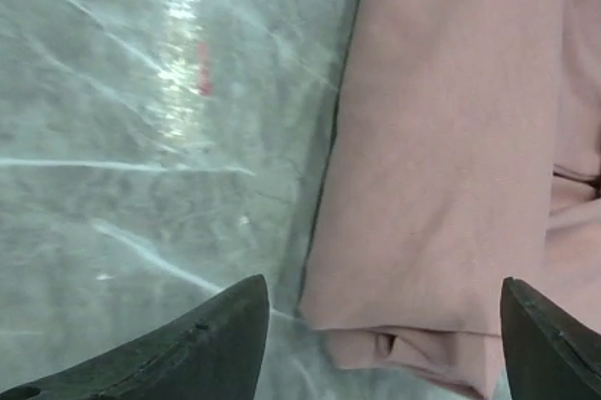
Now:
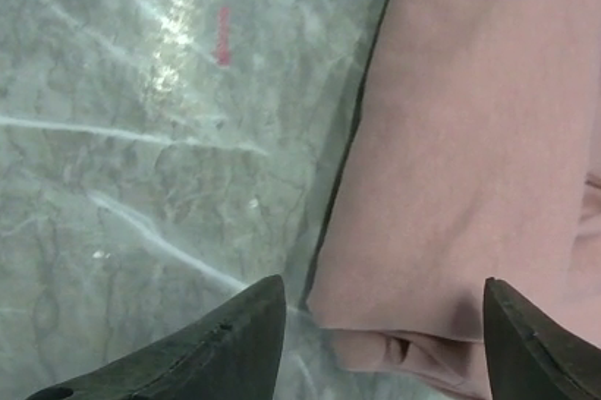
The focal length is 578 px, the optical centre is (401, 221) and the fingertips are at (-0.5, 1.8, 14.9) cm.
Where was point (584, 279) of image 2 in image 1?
[569, 268]
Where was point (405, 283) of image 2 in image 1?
[386, 281]
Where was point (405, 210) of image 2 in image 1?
[382, 213]
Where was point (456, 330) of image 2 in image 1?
[438, 321]
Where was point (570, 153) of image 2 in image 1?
[536, 149]
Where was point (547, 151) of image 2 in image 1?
[514, 149]
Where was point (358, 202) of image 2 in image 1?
[338, 211]
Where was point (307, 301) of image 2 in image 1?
[299, 306]
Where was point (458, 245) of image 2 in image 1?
[433, 242]
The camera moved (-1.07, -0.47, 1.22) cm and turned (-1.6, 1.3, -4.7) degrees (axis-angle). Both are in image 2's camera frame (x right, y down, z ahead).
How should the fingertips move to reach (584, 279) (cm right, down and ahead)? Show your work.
Same point in image 1: (569, 268)
Lens distortion: small
Without the rotation = (569, 268) rotated by (1.6, -1.3, 4.7) degrees = (551, 265)
Parallax in x = 551 - 584 = -33 px
Pixels from centre = 551 - 401 = 150 px
Depth = (focal length * move right - pixels from centre * move ahead) / parallax = (578 * (-1.07) - 150 * 1.22) / (-33) = (-618.46 - 183) / (-33) = -801.46 / (-33) = 24.3 cm
Right of the camera = (x - centre x) * depth / focal length = (584 - 401) * 24.3 / 578 = 7.7 cm
Down from the camera = (y - centre y) * depth / focal length = (279 - 221) * 24.3 / 578 = 2.4 cm
Offset = (right, down, depth) - fingertips = (7.7, 2.4, 24.3) - (-0.5, 1.8, 14.9) = (8.2, 0.6, 9.4) cm
Between the fingers? no
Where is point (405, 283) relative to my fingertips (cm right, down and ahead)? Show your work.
Same point in image 1: (386, 281)
Lens distortion: small
Without the rotation = (386, 281) rotated by (1.6, -1.3, 4.7) degrees = (369, 263)
Parallax in x = 369 - 405 = -36 px
Pixels from centre = 369 - 401 = -32 px
Depth = (focal length * move right - pixels from centre * move ahead) / parallax = (578 * (-1.07) - (-32) * 1.22) / (-36) = (-618.46 - (-39.04)) / (-36) = -579.42 / (-36) = 16.1 cm
Right of the camera = (x - centre x) * depth / focal length = (405 - 401) * 16.1 / 578 = 0.1 cm
Down from the camera = (y - centre y) * depth / focal length = (283 - 221) * 16.1 / 578 = 1.7 cm
Offset = (right, down, depth) - fingertips = (0.1, 1.7, 16.1) - (-0.5, 1.8, 14.9) = (0.6, -0.1, 1.2) cm
Between the fingers? maybe
